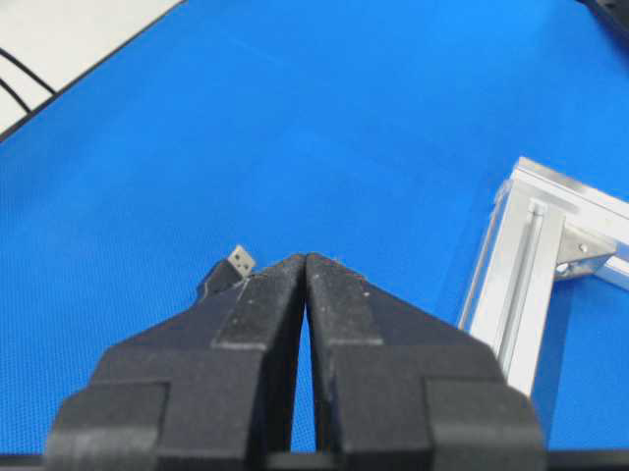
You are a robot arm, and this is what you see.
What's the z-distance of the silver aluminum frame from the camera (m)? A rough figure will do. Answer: approx. 0.29 metres
